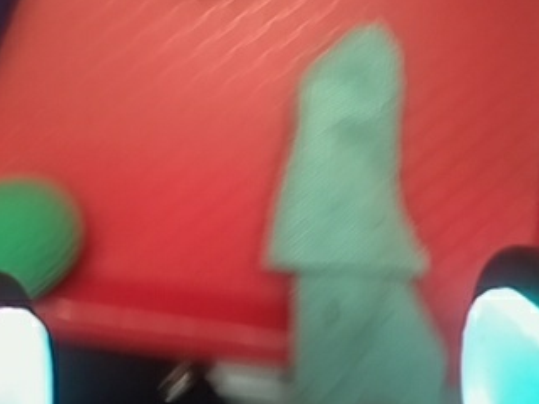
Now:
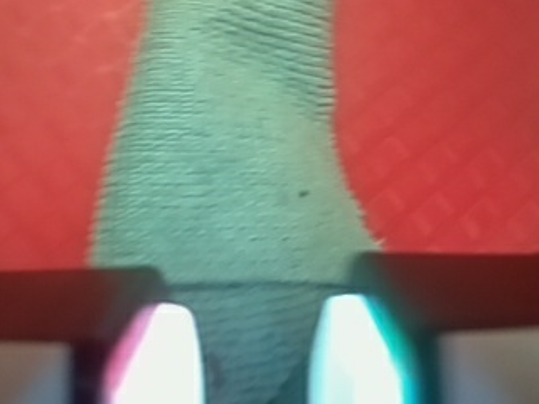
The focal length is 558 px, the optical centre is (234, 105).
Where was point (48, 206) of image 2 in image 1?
[233, 219]
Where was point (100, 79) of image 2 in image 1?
[263, 147]
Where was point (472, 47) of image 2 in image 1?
[487, 130]
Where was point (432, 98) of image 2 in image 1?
[460, 161]
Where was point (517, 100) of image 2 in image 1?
[515, 163]
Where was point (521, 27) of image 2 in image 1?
[519, 117]
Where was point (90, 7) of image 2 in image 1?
[257, 105]
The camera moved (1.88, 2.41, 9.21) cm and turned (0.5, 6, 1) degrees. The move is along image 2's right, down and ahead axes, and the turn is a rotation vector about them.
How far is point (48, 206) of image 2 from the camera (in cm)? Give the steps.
In image 1: (233, 219)
Lens distortion: small
With the camera's turn undone = (233, 219) rotated by (-0.5, -6, -1) degrees = (176, 225)
Disparity in x = 176 - 48 = 128 px
Pixels from centre = 176 - 234 = -58 px
Depth = (focal length * move right - pixels from centre * move ahead) / disparity = (558 * 1.88 - (-58) * 9.21) / 128 = (1049.04 - (-534.18)) / 128 = 1583.22 / 128 = 12.4 cm
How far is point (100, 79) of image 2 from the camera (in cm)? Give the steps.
In image 1: (263, 147)
Lens distortion: small
With the camera's turn undone = (263, 147) rotated by (-0.5, -6, -1) degrees = (205, 152)
Disparity in x = 205 - 100 = 105 px
Pixels from centre = 205 - 234 = -29 px
Depth = (focal length * move right - pixels from centre * move ahead) / disparity = (558 * 1.88 - (-29) * 9.21) / 105 = (1049.04 - (-267.09)) / 105 = 1316.13 / 105 = 12.5 cm
